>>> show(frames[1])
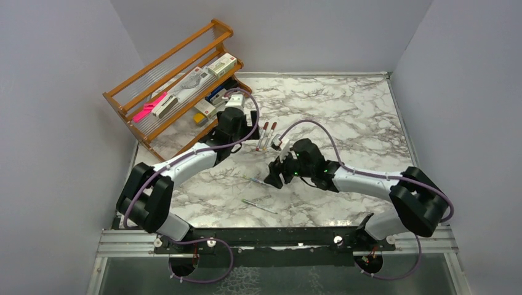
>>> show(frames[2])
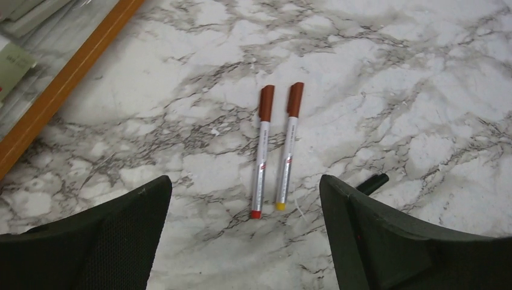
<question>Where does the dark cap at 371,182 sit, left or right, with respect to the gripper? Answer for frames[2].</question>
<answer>right</answer>
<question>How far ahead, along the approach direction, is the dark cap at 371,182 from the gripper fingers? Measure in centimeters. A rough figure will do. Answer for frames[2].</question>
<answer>8 centimeters</answer>
